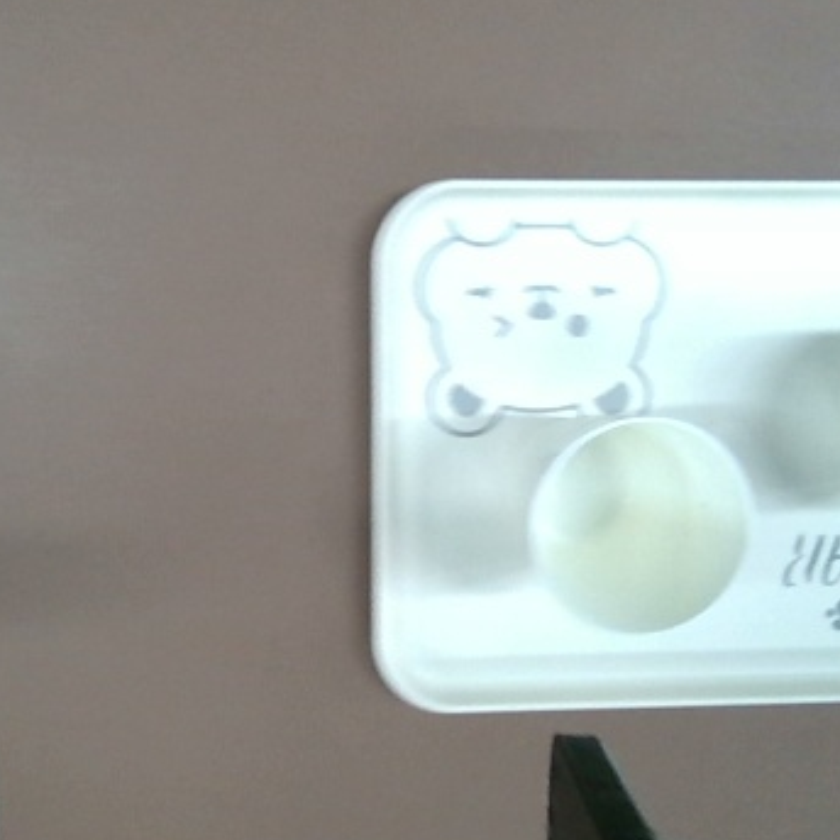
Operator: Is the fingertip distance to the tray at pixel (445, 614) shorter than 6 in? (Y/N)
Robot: N
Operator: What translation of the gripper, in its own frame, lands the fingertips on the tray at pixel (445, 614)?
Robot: right 2.3 in, down 1.5 in and forward 9.4 in
